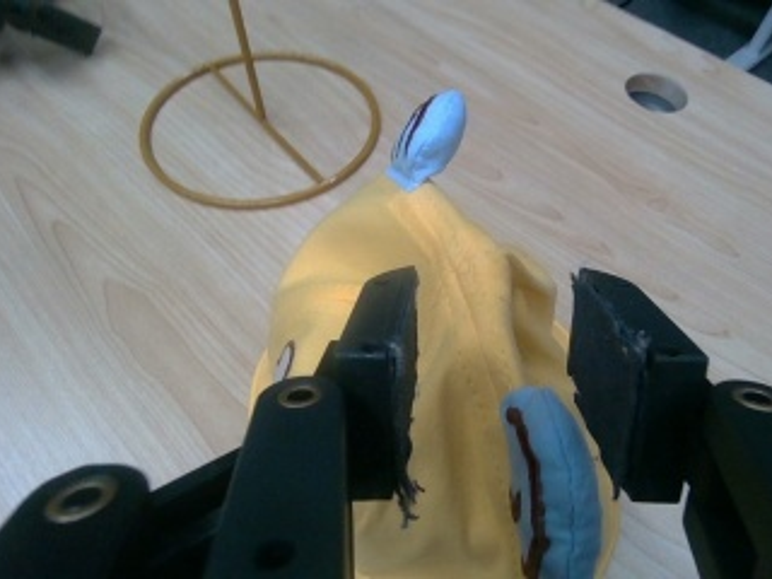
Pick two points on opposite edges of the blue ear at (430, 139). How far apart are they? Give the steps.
Physical size ≈ 3.6 cm
Opposite edges: (400, 187), (459, 93)
Size in the image = √((459 - 400)² + (187 - 93)²) = 111 px
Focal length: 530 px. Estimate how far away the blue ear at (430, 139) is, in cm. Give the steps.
Depth = focal length · physical size / size in the image = 530 · 3.6 / 111 = 17.2 cm
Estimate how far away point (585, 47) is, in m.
0.444
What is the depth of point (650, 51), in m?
0.447
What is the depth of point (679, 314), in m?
0.301
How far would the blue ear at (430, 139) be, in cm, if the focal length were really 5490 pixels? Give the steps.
Depth = focal length · physical size / size in the image = 5490 · 3.6 / 111 = 178.1 cm
